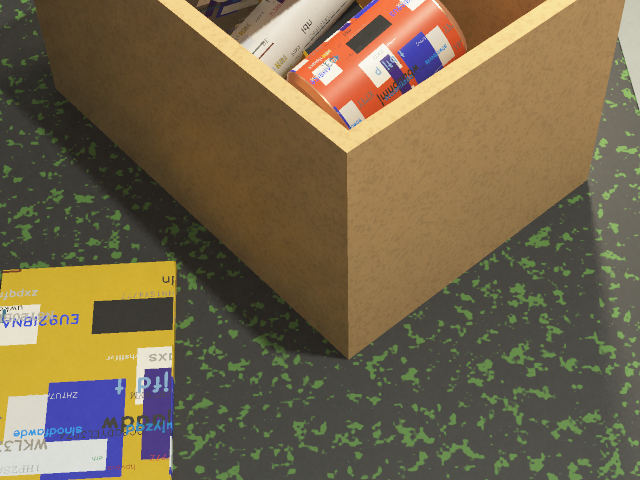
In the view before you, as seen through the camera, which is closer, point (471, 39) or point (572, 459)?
point (572, 459)

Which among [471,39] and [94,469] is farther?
[471,39]

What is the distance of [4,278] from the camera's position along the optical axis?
0.972 metres

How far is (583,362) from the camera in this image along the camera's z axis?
924 mm

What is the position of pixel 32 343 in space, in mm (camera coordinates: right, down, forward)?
(-210, 75, 934)

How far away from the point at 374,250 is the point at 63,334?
0.247 meters

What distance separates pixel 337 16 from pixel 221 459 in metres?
0.357

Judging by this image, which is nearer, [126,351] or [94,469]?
[94,469]

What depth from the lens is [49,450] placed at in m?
0.878

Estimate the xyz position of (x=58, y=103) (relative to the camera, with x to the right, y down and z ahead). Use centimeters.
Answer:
(-22.5, -11.8, 110.3)

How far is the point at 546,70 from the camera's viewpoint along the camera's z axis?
87.2 cm

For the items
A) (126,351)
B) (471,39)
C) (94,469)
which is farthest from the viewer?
(471,39)

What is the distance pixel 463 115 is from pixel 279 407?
246 millimetres

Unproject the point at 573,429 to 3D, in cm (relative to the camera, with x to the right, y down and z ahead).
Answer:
(17.6, 13.2, 89.0)

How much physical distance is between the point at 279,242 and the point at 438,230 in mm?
113

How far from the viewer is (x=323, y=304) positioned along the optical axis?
911 millimetres

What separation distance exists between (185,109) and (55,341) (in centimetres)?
19.4

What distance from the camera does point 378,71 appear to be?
0.857 meters

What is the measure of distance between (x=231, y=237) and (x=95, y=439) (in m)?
0.191

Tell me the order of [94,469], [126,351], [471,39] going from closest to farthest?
[94,469] < [126,351] < [471,39]

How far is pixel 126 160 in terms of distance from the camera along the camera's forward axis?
105.9 cm

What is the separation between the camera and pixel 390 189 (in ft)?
2.696

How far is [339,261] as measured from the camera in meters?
0.850
